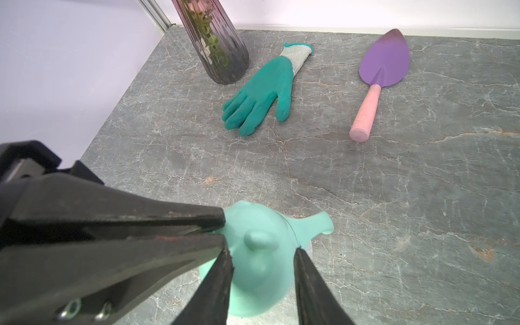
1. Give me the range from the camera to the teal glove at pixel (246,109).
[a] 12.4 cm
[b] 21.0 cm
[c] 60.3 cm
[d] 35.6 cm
d
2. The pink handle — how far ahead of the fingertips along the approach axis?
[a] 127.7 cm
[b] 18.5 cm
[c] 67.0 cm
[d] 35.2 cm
b
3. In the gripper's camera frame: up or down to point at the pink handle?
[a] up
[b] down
a
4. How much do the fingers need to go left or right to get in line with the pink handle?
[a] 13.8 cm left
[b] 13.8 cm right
b
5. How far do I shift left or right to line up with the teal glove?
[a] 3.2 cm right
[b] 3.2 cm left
b
